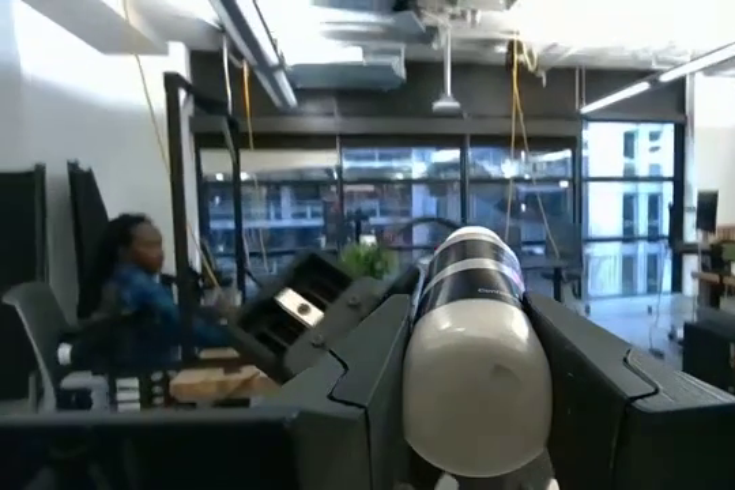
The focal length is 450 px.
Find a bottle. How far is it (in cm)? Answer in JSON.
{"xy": [478, 379], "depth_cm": 6.9}
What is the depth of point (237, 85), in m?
4.520
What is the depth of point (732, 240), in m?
3.521
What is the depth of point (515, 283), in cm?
10.3
